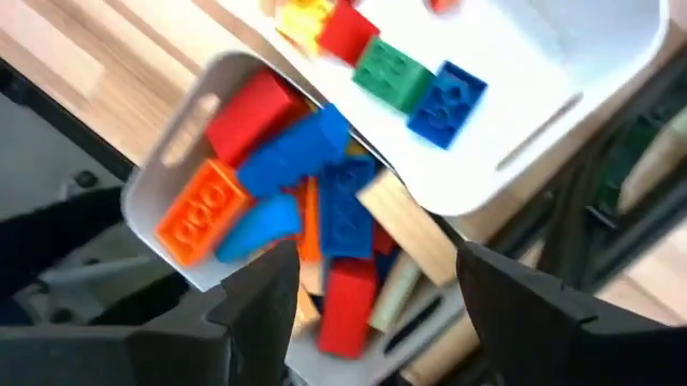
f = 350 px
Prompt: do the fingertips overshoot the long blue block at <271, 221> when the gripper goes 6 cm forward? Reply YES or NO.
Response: NO

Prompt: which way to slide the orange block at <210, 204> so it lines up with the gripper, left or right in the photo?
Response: right

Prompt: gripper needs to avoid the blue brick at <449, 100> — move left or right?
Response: left

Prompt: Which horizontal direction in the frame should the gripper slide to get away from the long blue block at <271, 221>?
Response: right

